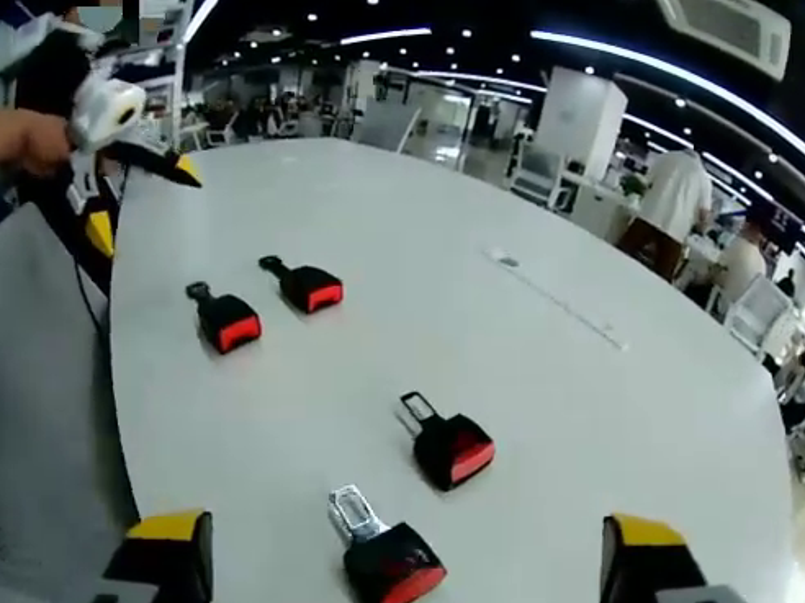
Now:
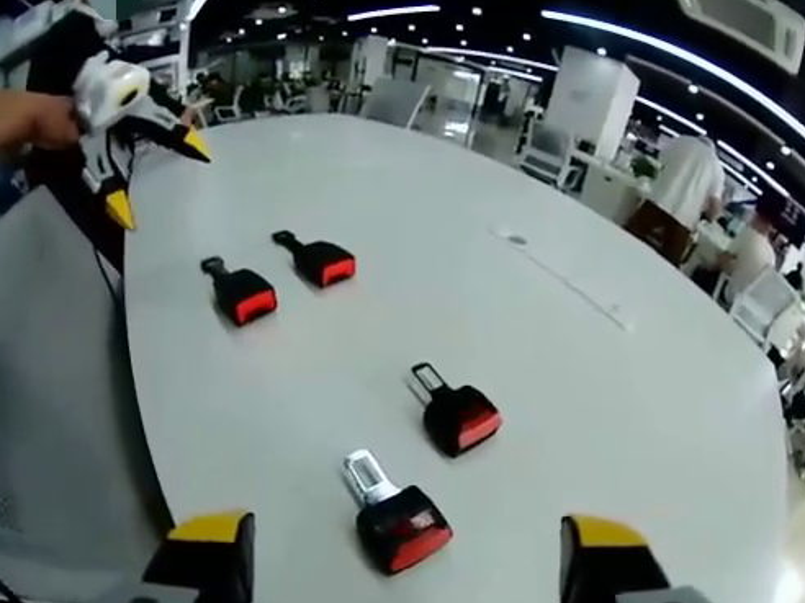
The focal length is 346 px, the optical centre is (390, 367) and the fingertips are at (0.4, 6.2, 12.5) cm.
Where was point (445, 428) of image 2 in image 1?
[437, 461]
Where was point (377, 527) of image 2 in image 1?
[365, 566]
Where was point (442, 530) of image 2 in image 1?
[435, 569]
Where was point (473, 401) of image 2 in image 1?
[466, 431]
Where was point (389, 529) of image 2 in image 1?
[378, 569]
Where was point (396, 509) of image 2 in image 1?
[385, 547]
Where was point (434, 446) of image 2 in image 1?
[425, 480]
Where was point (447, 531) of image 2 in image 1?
[440, 570]
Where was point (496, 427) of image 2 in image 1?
[490, 458]
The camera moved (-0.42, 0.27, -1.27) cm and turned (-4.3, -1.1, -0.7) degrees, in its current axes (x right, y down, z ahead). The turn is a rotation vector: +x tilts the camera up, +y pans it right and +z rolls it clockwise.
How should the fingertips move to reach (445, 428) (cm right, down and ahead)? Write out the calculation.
In image 1: (437, 461)
Lens distortion: small
Without the rotation = (437, 461) rotated by (4.3, 1.1, 0.7) degrees = (442, 434)
Disparity in y = 434 − 428 = 6 px, too small to triangulate
Depth ≈ 25.2 cm
Right of the camera ≈ 4.1 cm
Down from the camera ≈ 4.6 cm
From the fingertips = (right, down, depth) − fingertips = (4.1, 4.6, 25.2) − (0.4, 6.2, 12.5) = (3.7, -1.6, 12.7) cm
Between the fingers? no
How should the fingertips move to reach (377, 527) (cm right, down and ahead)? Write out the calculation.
In image 1: (365, 566)
Lens distortion: too large to triangulate
Depth ≈ 19.3 cm
Right of the camera ≈ -0.8 cm
Down from the camera ≈ 9.7 cm
From the fingertips = (right, down, depth) − fingertips = (-0.8, 9.7, 19.3) − (0.4, 6.2, 12.5) = (-1.2, 3.5, 6.8) cm
Between the fingers? no
